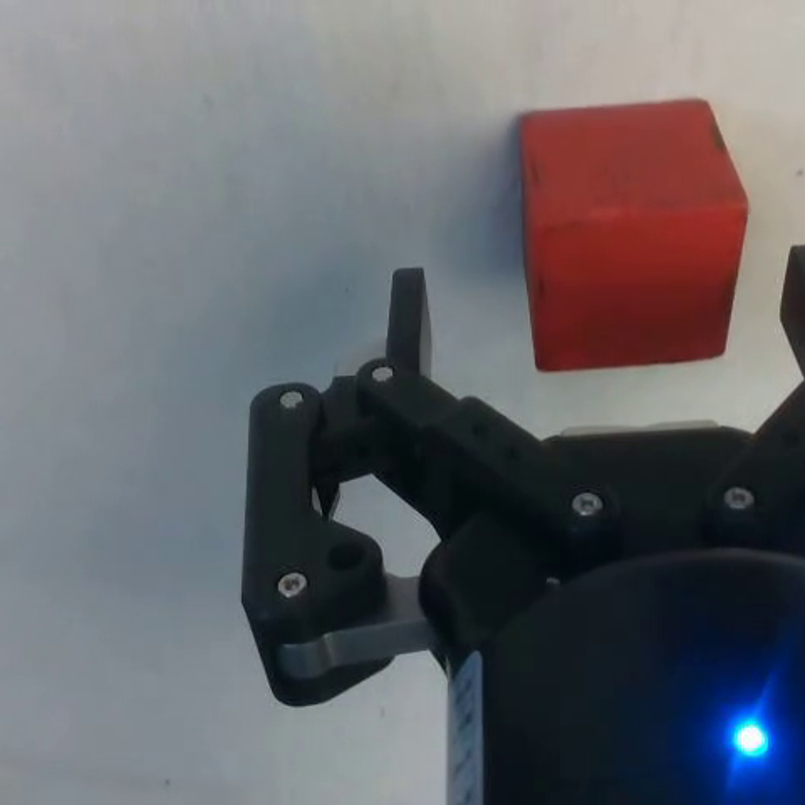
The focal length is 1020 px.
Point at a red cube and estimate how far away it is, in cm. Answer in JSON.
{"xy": [634, 193], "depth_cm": 24.3}
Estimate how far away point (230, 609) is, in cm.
42.8
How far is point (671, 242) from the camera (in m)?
0.242
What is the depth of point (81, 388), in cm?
33.7
